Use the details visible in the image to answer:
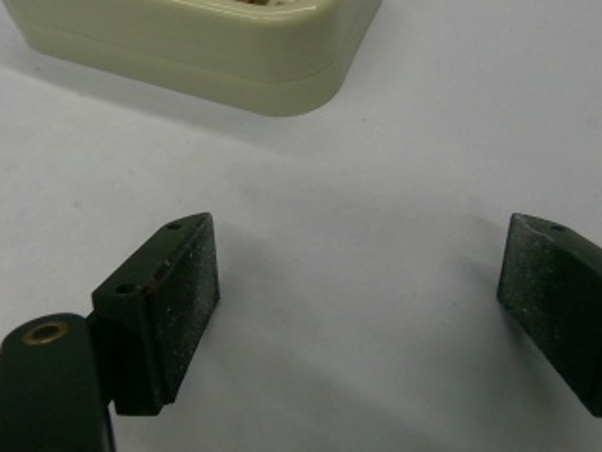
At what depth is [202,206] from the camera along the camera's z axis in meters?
0.119

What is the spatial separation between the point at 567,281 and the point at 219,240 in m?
0.082

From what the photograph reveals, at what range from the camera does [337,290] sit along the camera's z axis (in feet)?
0.344

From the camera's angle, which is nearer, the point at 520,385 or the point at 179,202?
the point at 520,385

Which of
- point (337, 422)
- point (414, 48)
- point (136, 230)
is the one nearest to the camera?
point (337, 422)

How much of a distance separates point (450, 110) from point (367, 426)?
9.8cm

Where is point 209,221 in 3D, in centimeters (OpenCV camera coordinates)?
(-1.9, -0.1, 8.7)

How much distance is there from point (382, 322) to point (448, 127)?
6.7 centimetres

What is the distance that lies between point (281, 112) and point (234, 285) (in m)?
0.058

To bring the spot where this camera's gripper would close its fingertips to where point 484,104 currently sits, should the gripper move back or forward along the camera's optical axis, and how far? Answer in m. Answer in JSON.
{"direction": "forward", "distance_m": 0.019}

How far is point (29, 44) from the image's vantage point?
151mm

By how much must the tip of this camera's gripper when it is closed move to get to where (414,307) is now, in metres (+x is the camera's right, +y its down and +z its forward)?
(0.013, 0.014, -0.010)

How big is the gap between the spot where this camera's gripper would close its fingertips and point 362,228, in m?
0.006

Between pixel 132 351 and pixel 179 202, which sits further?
pixel 179 202

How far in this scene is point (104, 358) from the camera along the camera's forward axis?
0.209 feet

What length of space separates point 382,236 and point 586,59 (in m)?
0.105

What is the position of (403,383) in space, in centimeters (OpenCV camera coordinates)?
(2.4, 3.7, 9.4)

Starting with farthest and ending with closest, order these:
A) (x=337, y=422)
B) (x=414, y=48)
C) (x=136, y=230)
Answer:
(x=414, y=48), (x=136, y=230), (x=337, y=422)

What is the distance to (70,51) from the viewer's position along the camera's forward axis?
0.473 feet

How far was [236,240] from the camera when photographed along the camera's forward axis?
113 millimetres

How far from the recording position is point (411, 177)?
0.120 metres

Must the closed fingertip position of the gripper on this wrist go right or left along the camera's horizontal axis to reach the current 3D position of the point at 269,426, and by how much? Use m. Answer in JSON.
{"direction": "left", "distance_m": 0.022}

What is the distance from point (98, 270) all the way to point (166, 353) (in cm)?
5.4

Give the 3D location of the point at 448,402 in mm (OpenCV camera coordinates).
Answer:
(34, 40, 91)

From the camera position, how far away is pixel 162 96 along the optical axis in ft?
0.456

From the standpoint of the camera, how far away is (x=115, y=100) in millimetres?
139
